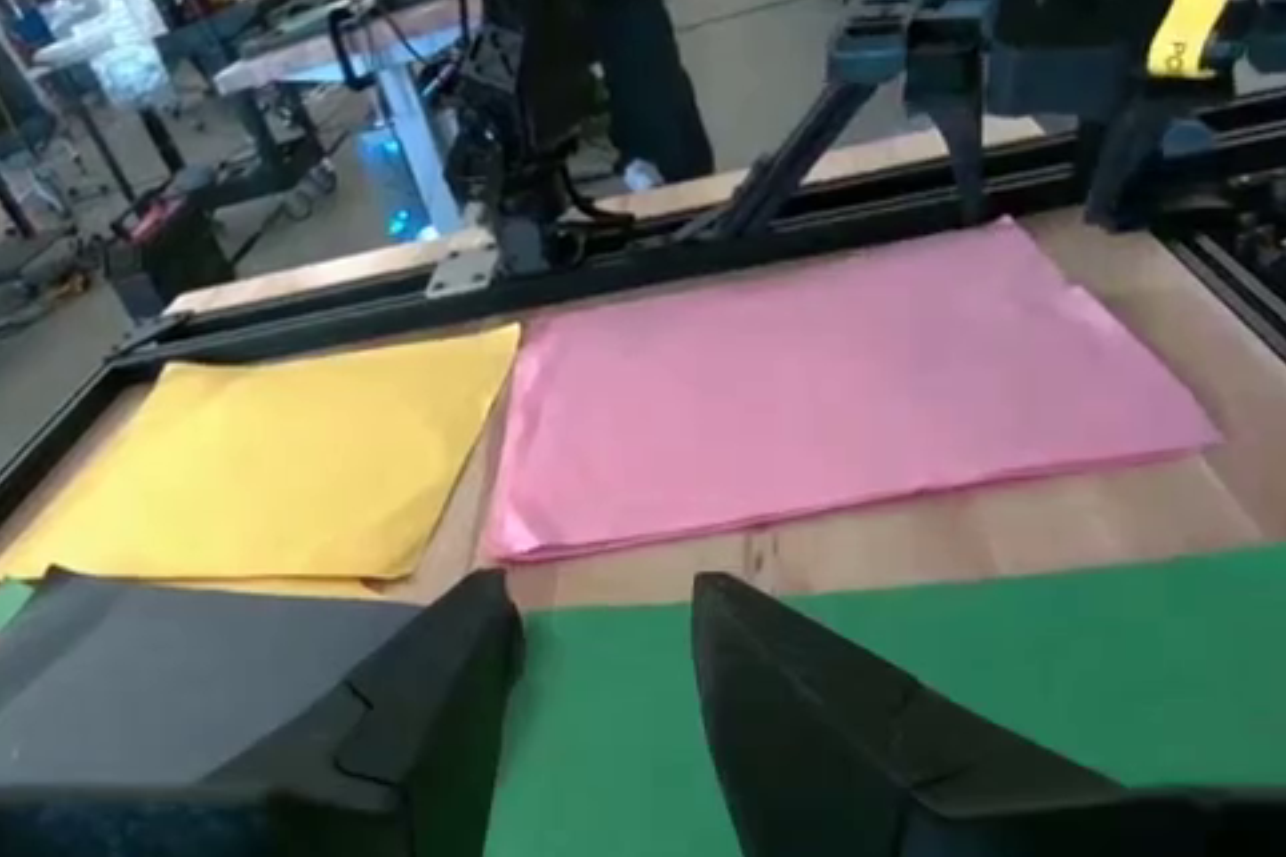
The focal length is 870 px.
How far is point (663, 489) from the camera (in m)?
0.425
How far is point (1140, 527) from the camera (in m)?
0.329
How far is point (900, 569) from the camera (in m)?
0.345
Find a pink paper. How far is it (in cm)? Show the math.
Location: (841, 377)
Edge pixels: (504, 434), (1133, 331)
Size in the image = sqrt((1133 - 504)^2 + (434 - 331)^2) = 637 px
Real size ≈ 32.5 cm
Depth = focal length * real size / size in the image = 870 * 32.5 / 637 = 44.4 cm
